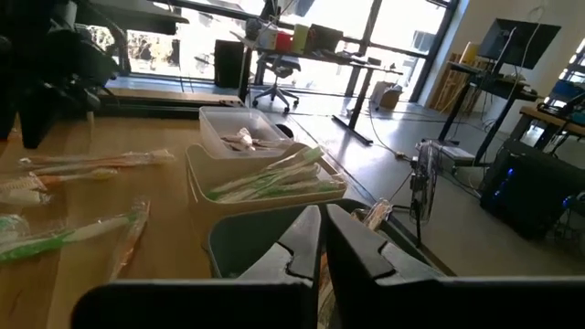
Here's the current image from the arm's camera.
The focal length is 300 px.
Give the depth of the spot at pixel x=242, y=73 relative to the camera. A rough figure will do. Roughly 2.67 m.
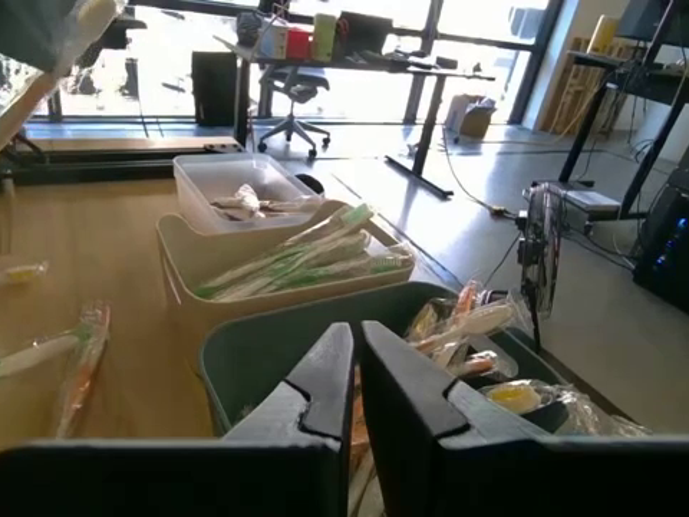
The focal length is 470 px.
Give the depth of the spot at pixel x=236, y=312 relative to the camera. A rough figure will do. Roughly 0.30 m.
